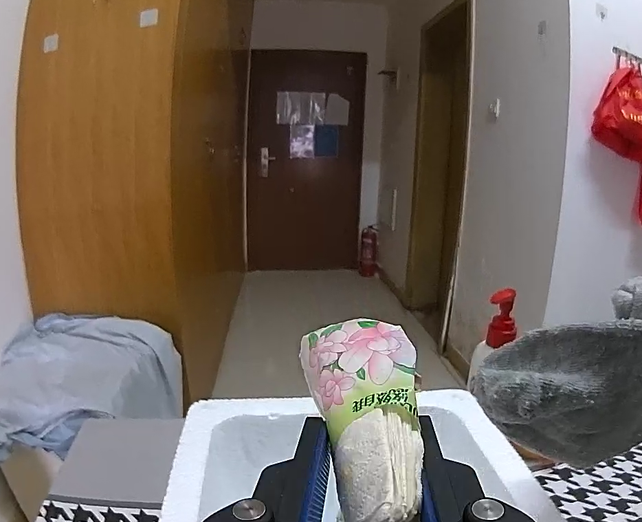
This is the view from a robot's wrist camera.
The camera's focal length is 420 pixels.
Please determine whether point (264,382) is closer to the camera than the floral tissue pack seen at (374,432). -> No.
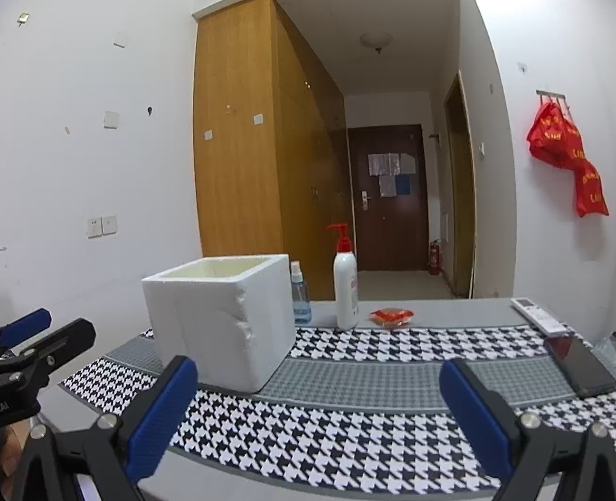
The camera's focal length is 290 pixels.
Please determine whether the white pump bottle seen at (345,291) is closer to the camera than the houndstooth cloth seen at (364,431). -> No.
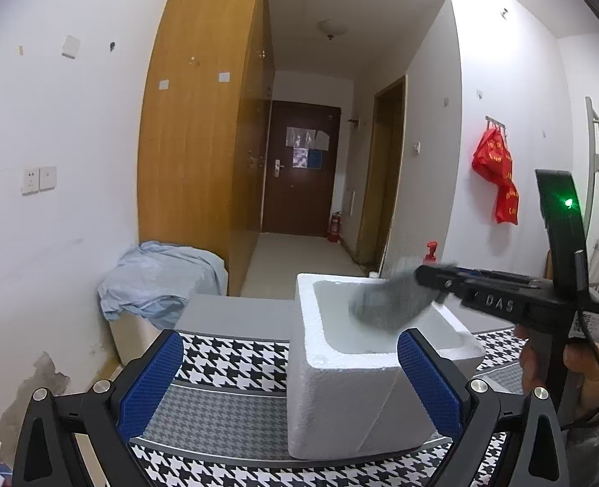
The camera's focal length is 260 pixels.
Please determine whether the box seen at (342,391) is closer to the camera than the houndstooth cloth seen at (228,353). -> Yes.
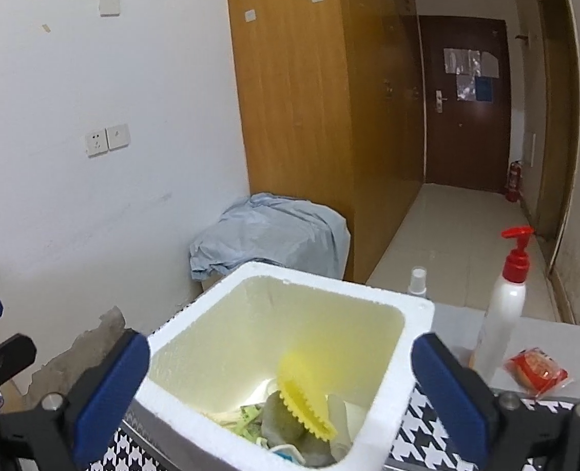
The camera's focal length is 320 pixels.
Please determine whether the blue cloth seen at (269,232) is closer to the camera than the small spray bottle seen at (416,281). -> No.
